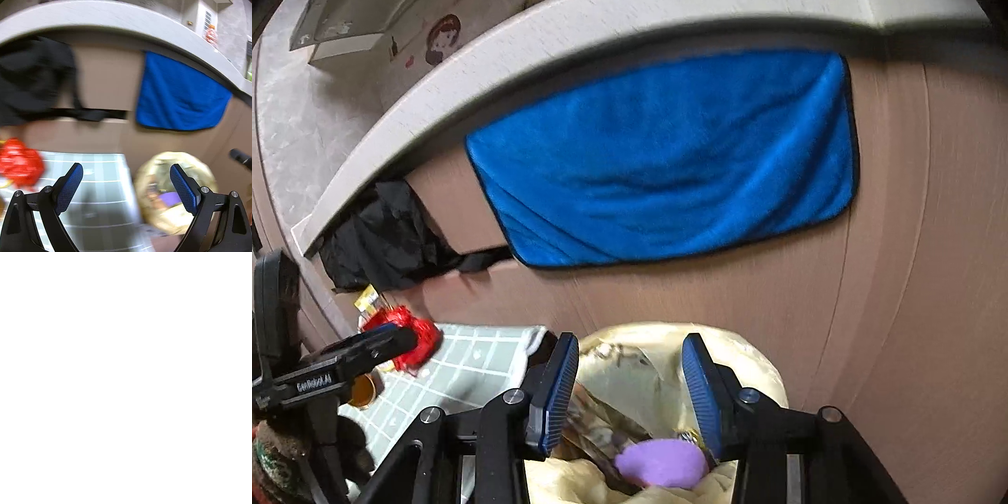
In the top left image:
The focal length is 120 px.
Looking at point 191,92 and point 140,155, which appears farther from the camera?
point 140,155

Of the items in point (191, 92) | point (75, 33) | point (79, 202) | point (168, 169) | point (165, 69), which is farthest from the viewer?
point (168, 169)

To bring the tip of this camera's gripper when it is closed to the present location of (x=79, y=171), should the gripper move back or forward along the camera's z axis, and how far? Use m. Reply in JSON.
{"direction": "back", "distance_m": 0.029}

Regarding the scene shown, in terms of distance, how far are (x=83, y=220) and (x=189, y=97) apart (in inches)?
13.85

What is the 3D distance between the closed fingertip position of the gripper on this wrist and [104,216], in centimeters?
13.6

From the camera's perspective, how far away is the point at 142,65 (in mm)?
210

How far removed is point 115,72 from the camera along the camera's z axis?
0.682 ft

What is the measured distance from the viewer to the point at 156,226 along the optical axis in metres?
0.17

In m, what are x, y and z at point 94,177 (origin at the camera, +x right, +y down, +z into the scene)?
(-0.069, 0.111, 0.237)

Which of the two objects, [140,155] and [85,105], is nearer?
[85,105]

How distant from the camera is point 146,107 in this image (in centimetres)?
25.0

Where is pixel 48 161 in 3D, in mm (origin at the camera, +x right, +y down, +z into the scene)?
(-190, 84, 237)

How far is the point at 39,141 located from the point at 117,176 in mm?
216

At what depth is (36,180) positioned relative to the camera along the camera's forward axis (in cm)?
17.9

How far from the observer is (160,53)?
20.0 centimetres

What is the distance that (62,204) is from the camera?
0.199 feet

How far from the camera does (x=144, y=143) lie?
0.32m

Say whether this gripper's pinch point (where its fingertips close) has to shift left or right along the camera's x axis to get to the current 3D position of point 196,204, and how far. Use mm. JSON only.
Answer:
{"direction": "right", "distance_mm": 46}

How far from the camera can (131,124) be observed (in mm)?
281

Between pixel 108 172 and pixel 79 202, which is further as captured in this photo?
pixel 108 172

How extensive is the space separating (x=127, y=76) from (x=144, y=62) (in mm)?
44

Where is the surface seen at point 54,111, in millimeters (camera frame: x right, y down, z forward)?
(-154, -33, 223)

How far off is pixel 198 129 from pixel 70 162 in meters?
0.39

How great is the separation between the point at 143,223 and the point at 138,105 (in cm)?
25.1

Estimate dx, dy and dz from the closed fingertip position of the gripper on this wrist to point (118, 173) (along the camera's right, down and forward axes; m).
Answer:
(-0.017, 0.068, 0.128)

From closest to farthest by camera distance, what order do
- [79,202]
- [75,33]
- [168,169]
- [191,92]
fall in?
1. [75,33]
2. [79,202]
3. [191,92]
4. [168,169]

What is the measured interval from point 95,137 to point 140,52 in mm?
210
